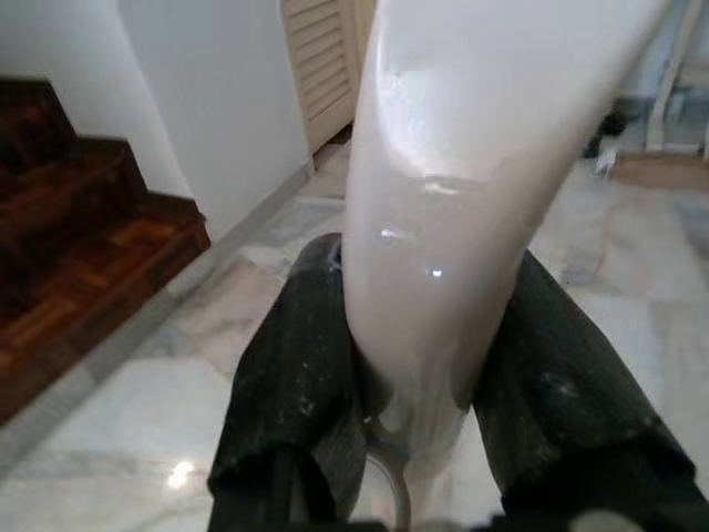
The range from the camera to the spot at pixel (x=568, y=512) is 7.3 cm.
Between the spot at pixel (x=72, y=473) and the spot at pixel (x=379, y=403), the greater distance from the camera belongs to the spot at pixel (x=72, y=473).
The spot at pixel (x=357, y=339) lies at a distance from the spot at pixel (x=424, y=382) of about 1.1 cm.
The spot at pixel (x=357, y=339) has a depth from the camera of 6.1 cm.
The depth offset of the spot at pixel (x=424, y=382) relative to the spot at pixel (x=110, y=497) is -84.7 cm.
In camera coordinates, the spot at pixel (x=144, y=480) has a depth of 92.5 cm.
